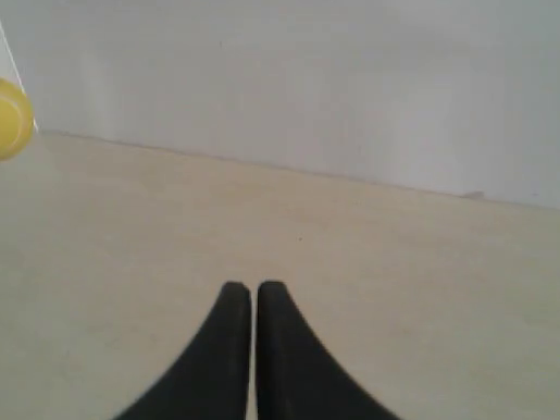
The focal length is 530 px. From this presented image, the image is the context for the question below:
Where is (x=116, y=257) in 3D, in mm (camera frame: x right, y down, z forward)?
(-178, 51, 584)

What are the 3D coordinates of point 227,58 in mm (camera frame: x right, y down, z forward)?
(-64, -188, 651)

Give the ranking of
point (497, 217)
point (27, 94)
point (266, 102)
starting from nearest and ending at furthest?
point (497, 217) < point (266, 102) < point (27, 94)

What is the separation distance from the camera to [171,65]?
70.6 centimetres

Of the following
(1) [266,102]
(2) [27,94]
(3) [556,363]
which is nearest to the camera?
(3) [556,363]

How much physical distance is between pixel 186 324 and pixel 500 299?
26.2 centimetres

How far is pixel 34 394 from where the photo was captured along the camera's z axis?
1.382ft

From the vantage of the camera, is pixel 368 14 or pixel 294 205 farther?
pixel 294 205

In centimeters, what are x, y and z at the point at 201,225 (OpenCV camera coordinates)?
(-9.1, 1.8, 62.1)

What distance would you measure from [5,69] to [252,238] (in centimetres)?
59.4

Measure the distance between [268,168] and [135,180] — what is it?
0.20m

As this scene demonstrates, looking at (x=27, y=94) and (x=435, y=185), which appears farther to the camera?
(x=27, y=94)

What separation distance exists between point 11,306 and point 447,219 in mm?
448

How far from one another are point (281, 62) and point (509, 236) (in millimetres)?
305

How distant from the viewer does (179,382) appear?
0.08 m

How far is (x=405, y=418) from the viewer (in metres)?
0.36

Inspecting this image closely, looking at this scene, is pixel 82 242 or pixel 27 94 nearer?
pixel 82 242

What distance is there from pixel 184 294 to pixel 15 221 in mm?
320

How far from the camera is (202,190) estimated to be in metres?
0.70

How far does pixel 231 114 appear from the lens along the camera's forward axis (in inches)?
27.55

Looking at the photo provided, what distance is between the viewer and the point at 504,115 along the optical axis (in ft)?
1.70

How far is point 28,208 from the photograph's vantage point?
2.381 ft

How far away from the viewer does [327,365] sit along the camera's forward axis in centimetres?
8.5
